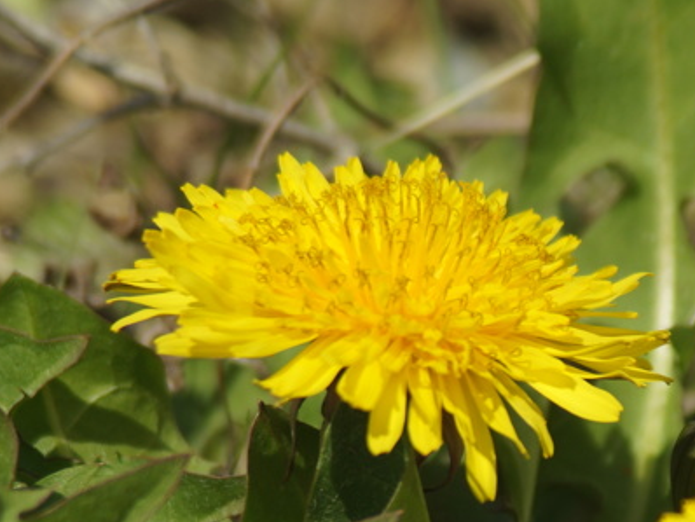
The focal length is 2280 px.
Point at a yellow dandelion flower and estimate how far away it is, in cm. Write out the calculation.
Position in the image: (395, 306)
Edge pixels: (147, 247), (657, 374)
Size in the image = √((657 − 147)² + (374 − 247)²) = 526 px
Physical size ≈ 3.9 cm
Depth = focal length × physical size ÷ size in the image = 2280 × 3.9 ÷ 526 = 16.9 cm
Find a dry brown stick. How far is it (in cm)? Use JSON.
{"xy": [30, 98], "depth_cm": 21.9}
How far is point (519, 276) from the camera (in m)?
0.171
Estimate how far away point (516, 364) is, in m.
0.168
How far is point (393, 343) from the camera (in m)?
0.166
